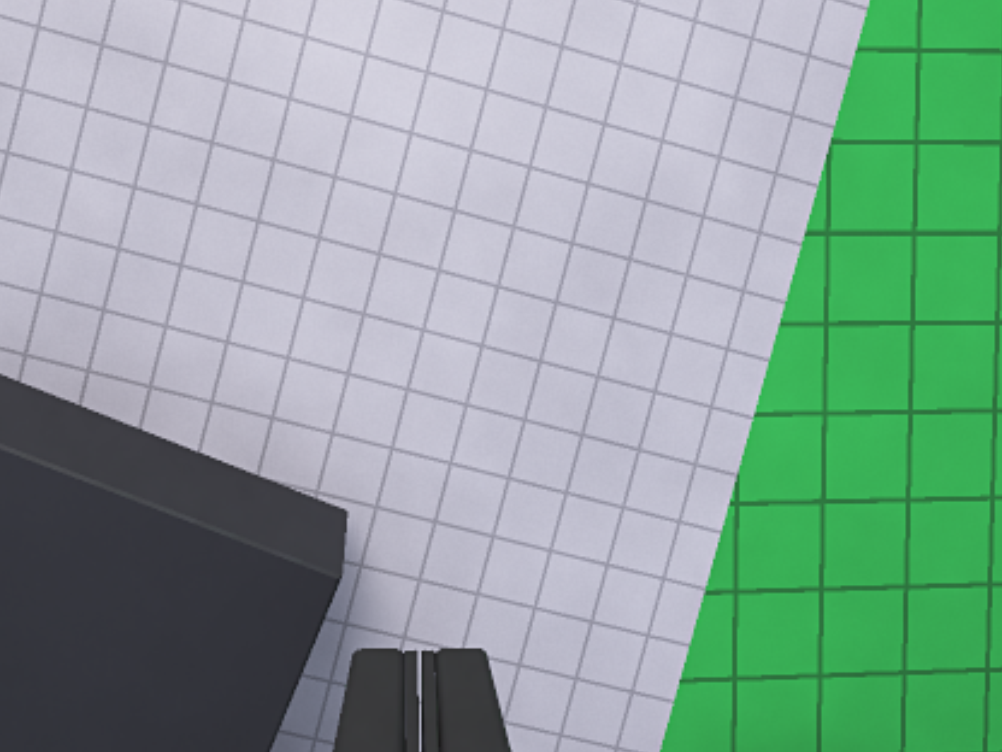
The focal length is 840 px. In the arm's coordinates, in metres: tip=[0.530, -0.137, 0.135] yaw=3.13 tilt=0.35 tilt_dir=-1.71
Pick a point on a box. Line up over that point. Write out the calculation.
Box: pixel (37, 615)
Where the gripper would land: (399, 567)
Offset right in the picture ~ -0.078 m
Offset up in the picture ~ 0.010 m (as if seen from straight overhead; perspective puts the point's pixel below the landing spot)
Picture right, in the arm's axes = (cos(yaw), sin(yaw)) = (cos(3.13), sin(3.13)) = (-1.000, 0.012)
Picture up, in the arm's axes = (-sin(yaw), cos(yaw)) = (-0.012, -1.000)
Move = offset right * picture right + offset up * picture up = -0.078 * (-1.000, 0.012) + 0.010 * (-0.012, -1.000) = (0.078, -0.011) m
Goal = tip + move = (0.530, -0.137) + (0.078, -0.011) = (0.608, -0.148) m
Distance to move = sqrt(0.078**2 + (-0.011)**2) = 0.079 m
Lined up already (within 0.02 m)? 0.079 >= 0.02, so no
